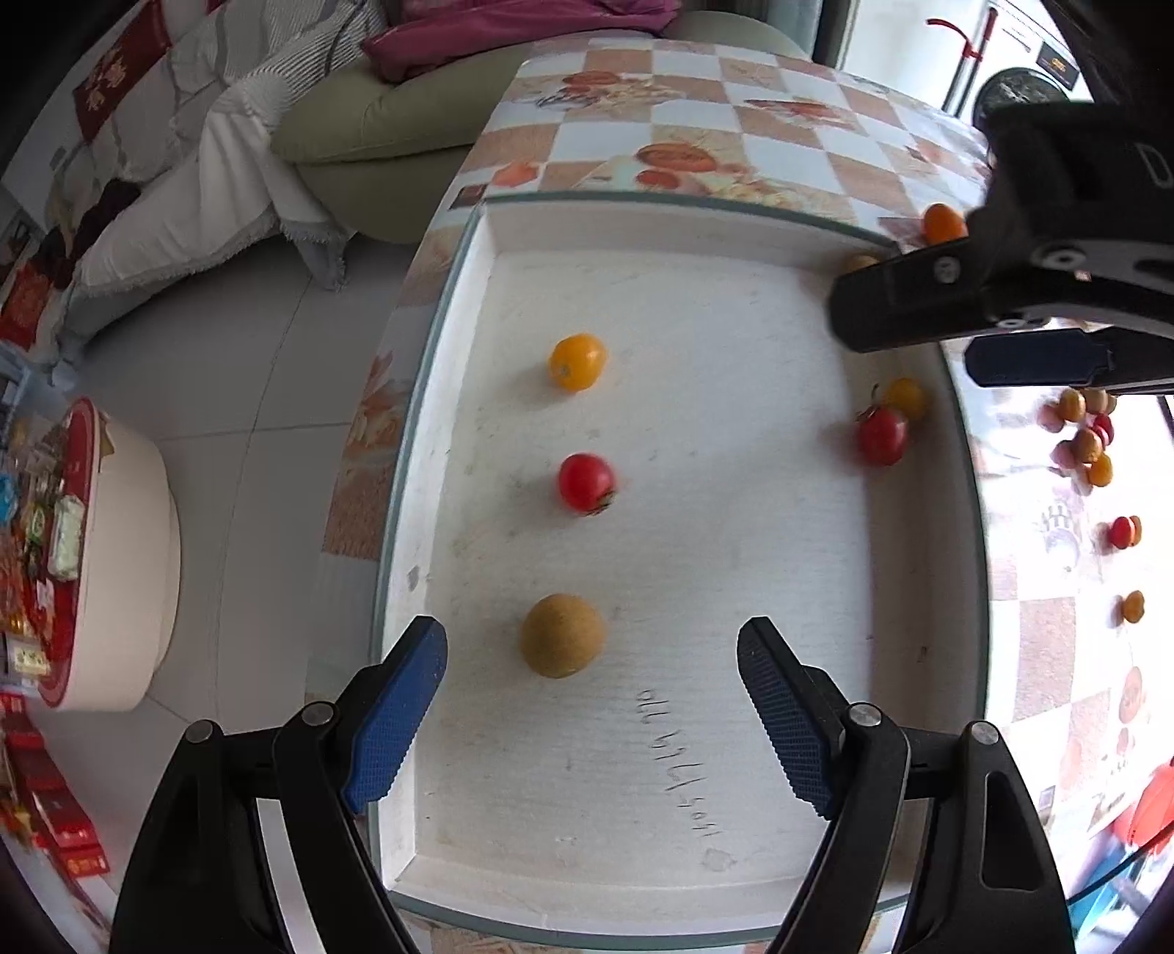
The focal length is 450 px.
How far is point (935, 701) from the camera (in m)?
0.13
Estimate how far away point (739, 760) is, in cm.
13.3
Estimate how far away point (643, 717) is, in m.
0.14
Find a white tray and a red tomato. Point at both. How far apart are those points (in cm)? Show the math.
White tray: at (532, 813), depth ≈ 13.2 cm
Red tomato: at (585, 475), depth ≈ 14.8 cm
Difference in the image plane ≈ 12.1 cm
Depth difference = 14.8 - 13.2 = 1.6 cm
Total distance = √(difference in the image plane² + depth difference²) = √(12.1² + 1.6²) = 12.2 cm
